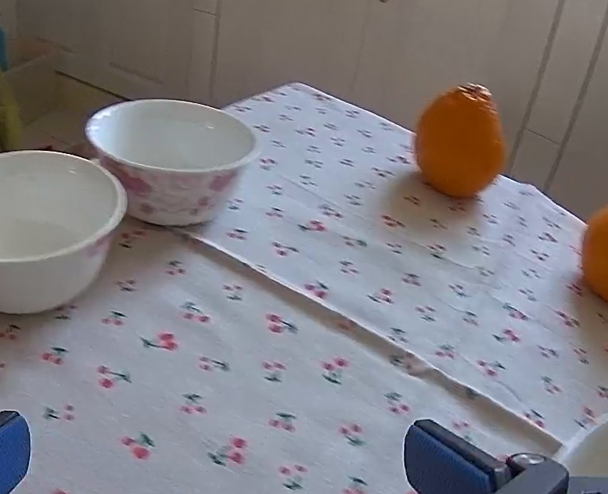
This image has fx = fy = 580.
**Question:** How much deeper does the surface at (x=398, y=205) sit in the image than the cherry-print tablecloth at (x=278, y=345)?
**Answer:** About 14.6 cm

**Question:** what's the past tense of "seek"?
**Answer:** sought

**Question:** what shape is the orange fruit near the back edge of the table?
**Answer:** rounded, narrower at the top

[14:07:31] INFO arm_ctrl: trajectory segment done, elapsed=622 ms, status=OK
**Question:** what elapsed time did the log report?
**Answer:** 622 ms

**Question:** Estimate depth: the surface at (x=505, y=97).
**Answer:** About 105.9 cm

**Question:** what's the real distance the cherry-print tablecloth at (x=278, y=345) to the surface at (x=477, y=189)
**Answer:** About 24.9 cm

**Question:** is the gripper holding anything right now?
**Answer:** No, there's nothing between the jaws.

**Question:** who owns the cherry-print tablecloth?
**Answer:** Can't tell who owns it from a photo.

